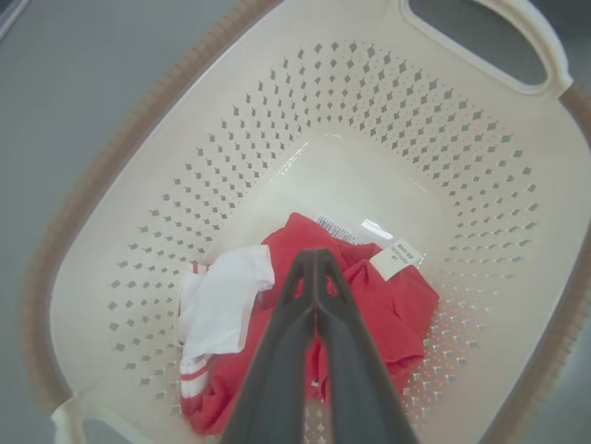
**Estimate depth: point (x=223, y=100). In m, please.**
Looks like 0.210 meters.

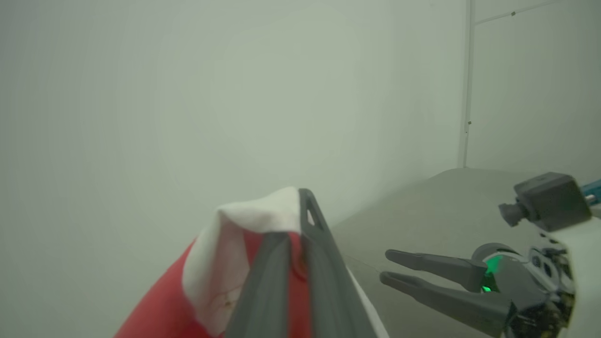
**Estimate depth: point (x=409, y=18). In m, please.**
Looks like 0.914 meters.

